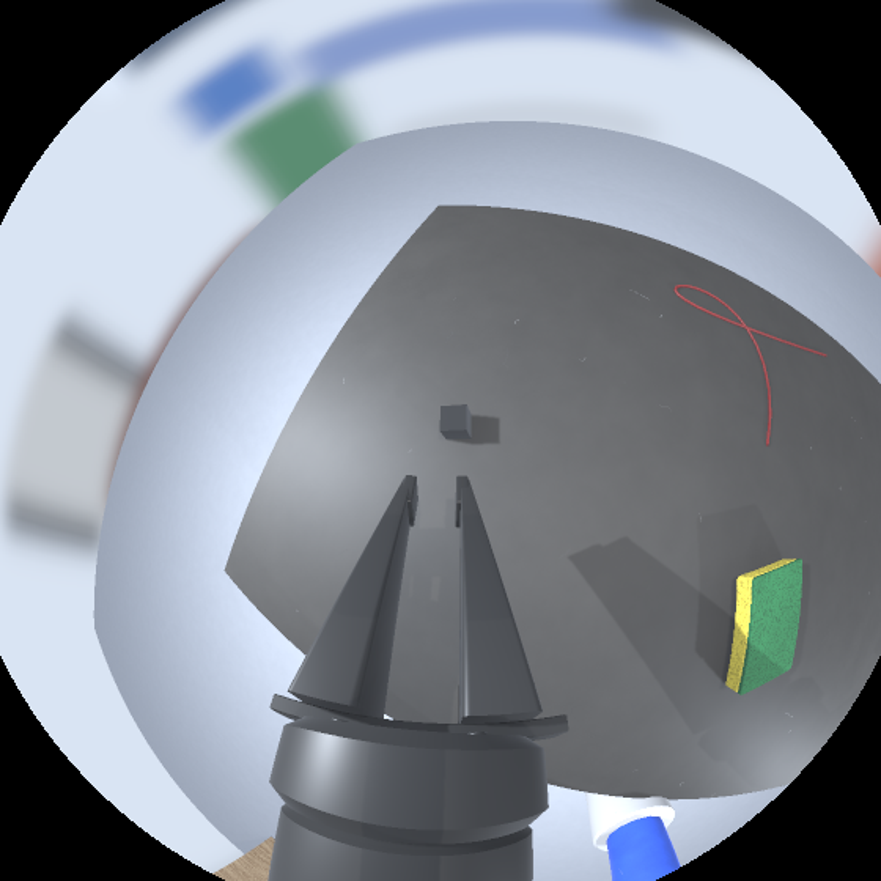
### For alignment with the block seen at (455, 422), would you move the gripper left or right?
right

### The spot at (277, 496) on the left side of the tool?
yes

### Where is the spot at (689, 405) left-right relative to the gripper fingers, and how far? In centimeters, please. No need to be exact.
right by 23 cm

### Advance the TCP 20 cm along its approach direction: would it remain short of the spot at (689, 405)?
no

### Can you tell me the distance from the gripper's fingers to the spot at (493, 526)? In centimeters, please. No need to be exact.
9 cm

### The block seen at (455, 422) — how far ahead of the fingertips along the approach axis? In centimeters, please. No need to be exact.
9 cm

